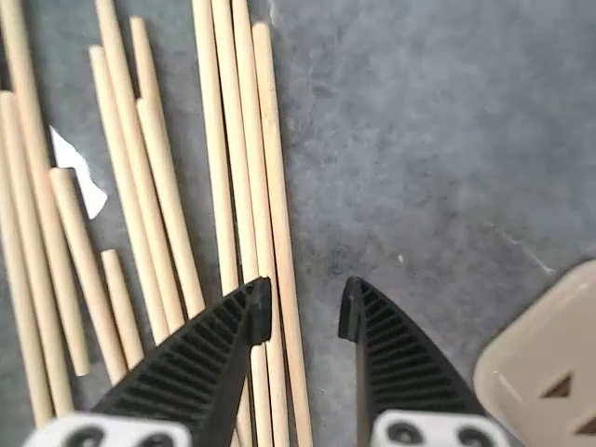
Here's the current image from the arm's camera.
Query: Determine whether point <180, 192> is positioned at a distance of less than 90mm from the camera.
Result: No.
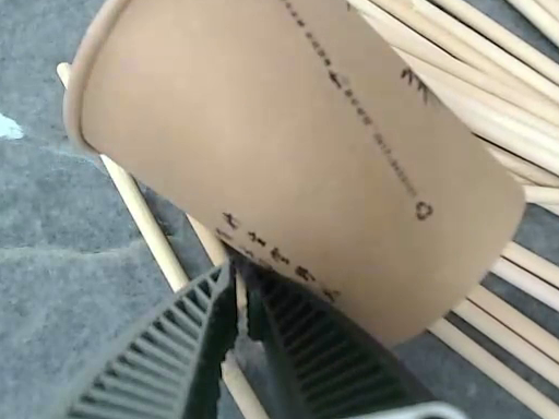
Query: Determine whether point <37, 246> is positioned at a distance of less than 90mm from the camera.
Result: No.
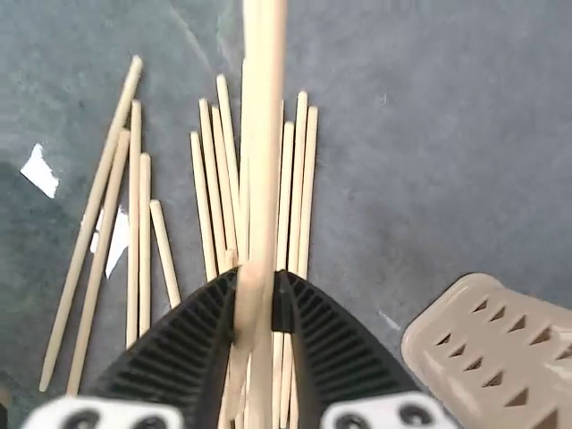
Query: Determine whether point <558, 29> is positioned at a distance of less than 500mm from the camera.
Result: Yes.
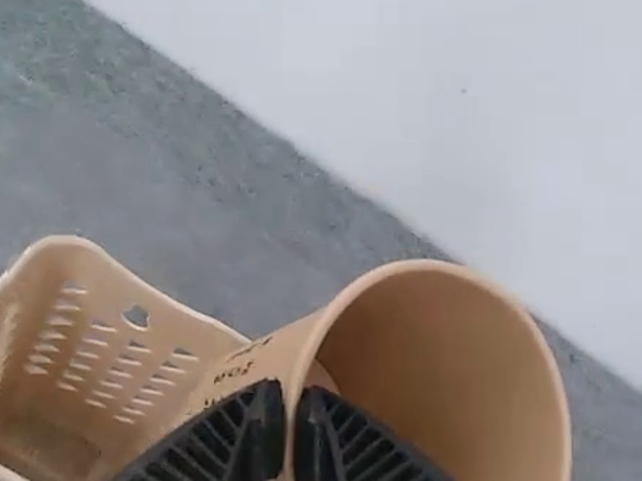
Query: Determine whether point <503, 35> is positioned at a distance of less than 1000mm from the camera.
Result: Yes.
